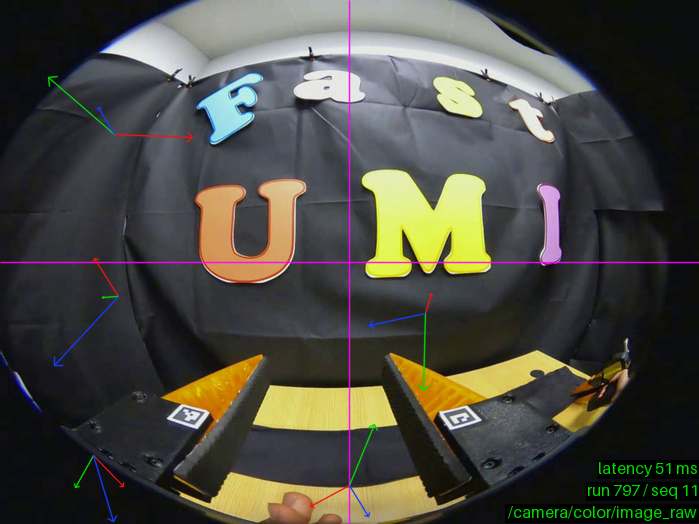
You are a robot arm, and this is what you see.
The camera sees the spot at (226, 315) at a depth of 20.3 inches.
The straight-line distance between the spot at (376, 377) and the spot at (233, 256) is 20.3 inches.
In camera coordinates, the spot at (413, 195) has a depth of 21.1 inches.
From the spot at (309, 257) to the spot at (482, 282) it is 17.7 inches.
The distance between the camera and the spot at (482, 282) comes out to 21.3 inches.
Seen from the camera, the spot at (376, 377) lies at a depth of 21.7 inches.
